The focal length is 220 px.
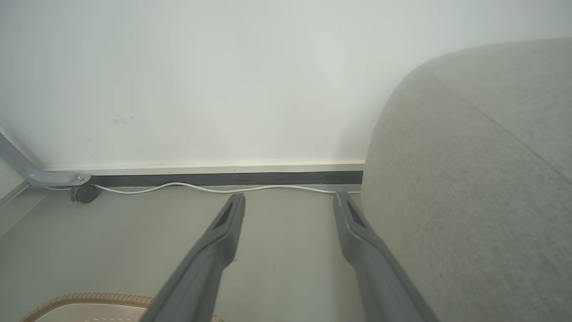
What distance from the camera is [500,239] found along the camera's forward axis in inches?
4.35

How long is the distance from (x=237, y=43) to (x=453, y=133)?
37.9cm

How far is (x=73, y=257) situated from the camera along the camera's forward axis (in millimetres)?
496

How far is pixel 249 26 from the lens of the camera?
0.376 metres

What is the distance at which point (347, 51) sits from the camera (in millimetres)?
389

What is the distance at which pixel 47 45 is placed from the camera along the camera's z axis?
41.7 cm

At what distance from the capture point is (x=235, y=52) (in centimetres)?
40.6

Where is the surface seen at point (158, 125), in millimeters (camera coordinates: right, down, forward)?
(-307, -128, 531)

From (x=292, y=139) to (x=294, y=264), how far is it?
0.913ft

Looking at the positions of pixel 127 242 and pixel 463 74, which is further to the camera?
pixel 127 242

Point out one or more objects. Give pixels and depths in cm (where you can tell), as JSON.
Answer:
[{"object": "castor", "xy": [82, 193], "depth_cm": 62.6}, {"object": "white cable", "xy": [221, 192]}, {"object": "grey seat", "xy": [474, 179], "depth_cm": 13.6}]

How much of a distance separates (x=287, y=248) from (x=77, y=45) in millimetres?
588

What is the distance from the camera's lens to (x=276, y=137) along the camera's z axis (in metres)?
0.526

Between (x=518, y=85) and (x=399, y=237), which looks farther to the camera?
(x=399, y=237)

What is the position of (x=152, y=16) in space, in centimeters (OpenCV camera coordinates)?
(-23.3, -28.4, 37.5)

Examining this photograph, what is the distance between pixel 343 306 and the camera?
0.366 metres

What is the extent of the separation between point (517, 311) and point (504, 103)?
0.131 meters

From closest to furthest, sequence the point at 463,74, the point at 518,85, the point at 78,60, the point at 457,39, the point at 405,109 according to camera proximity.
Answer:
the point at 518,85 < the point at 463,74 < the point at 405,109 < the point at 457,39 < the point at 78,60
